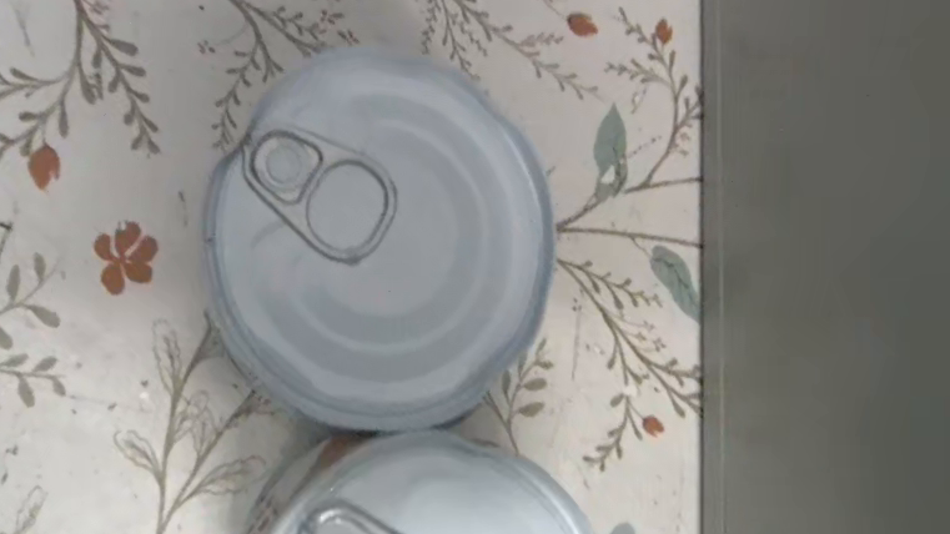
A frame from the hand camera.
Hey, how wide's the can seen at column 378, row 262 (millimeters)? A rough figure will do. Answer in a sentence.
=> The breadth of the can seen at column 378, row 262 is about 74mm.
